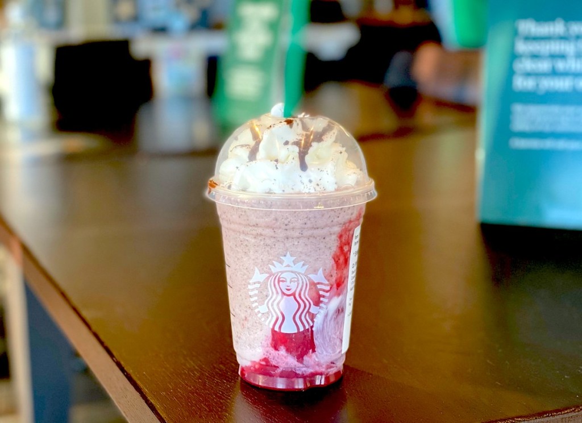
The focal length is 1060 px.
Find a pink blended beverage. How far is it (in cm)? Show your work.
Position in the image: (290, 247)
Edges: (278, 107), (290, 389)
Size in the image = sqrt((290 - 278)^2 + (389 - 107)^2) = 282 px
Real size: about 16.9 cm
Distance = focal length * real size / size in the image = 1060 * 16.9 / 282 = 63.5 cm
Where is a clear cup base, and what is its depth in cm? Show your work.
Position in the image: (289, 381)
Edges: (242, 378), (336, 381)
Size in the image = sqrt((336 - 242)^2 + (381 - 378)^2) = 94 px
Real size: about 5.7 cm
Distance = focal length * real size / size in the image = 1060 * 5.7 / 94 = 64.3 cm
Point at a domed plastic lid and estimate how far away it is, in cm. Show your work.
Position in the image: (290, 166)
Edges: (217, 165), (365, 167)
Size in the image = sqrt((365 - 217)^2 + (167 - 165)^2) = 148 px
Real size: about 8.8 cm
Distance = focal length * real size / size in the image = 1060 * 8.8 / 148 = 63.0 cm
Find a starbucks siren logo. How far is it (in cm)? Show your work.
Position in the image: (287, 295)
Edges: (248, 289), (327, 301)
Size in the image = sqrt((327 - 248)^2 + (301 - 289)^2) = 80 px
Real size: about 4.7 cm
Distance = focal length * real size / size in the image = 1060 * 4.7 / 80 = 62.3 cm
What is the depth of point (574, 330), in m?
0.742
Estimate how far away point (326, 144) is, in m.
0.641
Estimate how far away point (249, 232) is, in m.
0.633
